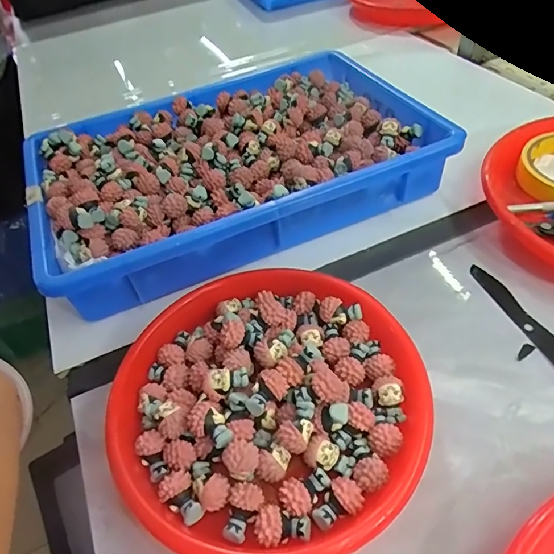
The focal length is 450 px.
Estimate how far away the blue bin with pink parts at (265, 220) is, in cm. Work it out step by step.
Edges: (30, 251), (463, 128)
Actual size ≈ 44.2 cm
Size in the image = sqrt((463 - 30)^2 + (251 - 128)^2) = 450 px
Distance = focal length * actual size / size in the image = 450 * 44.2 / 450 = 44.2 cm
